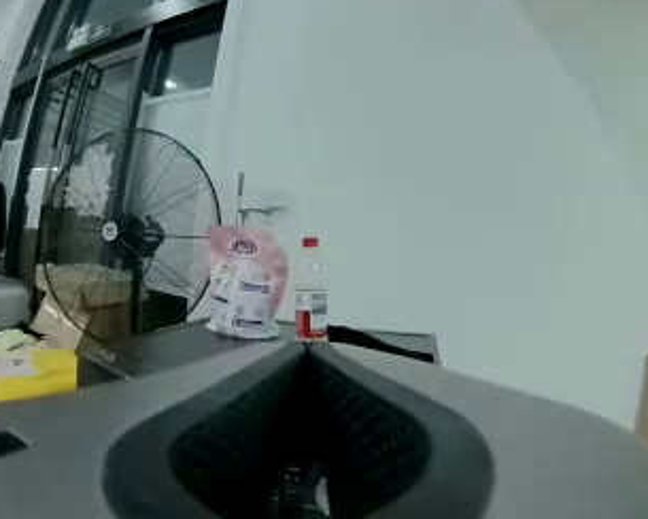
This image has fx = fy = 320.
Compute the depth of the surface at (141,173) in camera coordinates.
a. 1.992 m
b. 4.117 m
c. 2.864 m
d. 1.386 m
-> d. 1.386 m
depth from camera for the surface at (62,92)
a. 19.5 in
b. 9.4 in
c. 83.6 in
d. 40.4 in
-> c. 83.6 in
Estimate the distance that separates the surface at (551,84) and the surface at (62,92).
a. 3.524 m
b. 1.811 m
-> a. 3.524 m
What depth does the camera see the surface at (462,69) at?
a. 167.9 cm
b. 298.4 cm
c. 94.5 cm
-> c. 94.5 cm
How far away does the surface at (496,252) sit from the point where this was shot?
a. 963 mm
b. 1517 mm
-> a. 963 mm
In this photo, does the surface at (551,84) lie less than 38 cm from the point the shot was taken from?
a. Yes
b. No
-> b. No
